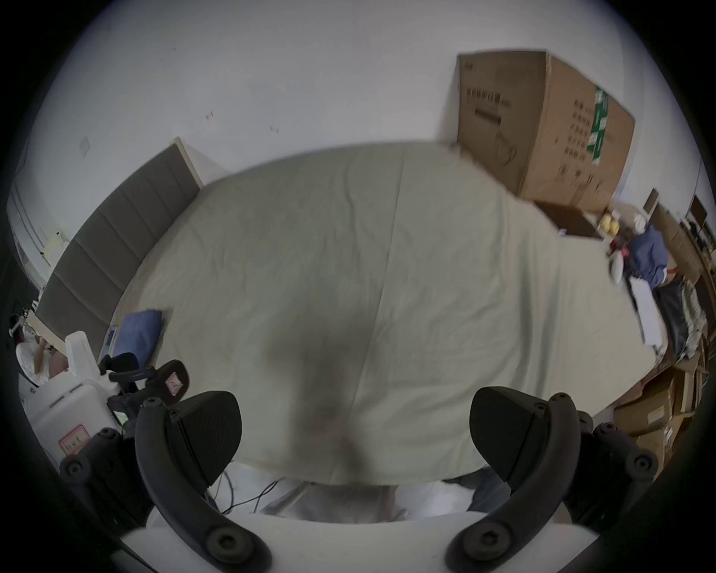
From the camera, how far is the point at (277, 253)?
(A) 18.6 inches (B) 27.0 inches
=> A
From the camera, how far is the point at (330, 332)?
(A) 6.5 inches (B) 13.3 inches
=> B
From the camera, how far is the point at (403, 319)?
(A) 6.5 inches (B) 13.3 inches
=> B
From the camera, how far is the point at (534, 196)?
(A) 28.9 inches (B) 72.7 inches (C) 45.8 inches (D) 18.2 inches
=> D
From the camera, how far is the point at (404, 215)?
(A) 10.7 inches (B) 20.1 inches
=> B
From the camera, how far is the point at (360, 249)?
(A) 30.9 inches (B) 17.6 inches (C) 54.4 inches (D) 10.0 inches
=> B
